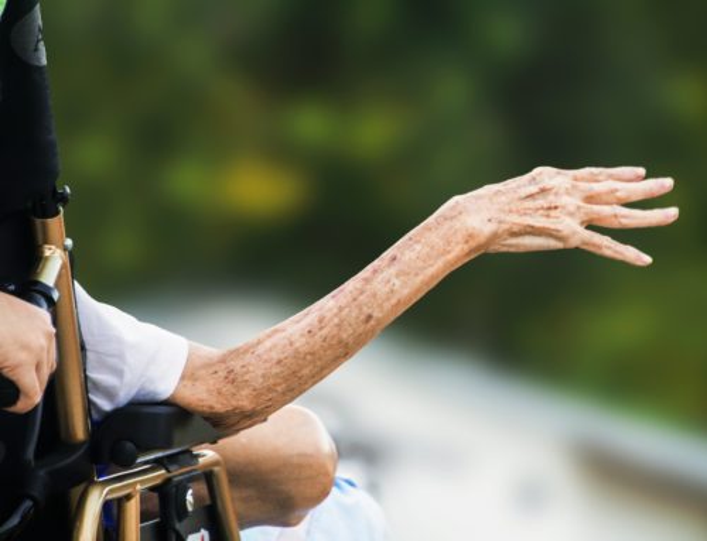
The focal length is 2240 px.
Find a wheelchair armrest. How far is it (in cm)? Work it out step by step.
Location: (147, 432)
Edge pixels: (92, 441), (211, 425)
Apparent size = sqrt((211 - 92)**2 + (441 - 425)**2) = 120 px
Physical size ~ 11.0 cm
Depth = focal length * physical size / apparent size = 2240 * 11.0 / 120 = 205.3 cm
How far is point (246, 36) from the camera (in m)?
2.974
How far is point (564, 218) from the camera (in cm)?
221.7
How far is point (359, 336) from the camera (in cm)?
214.3
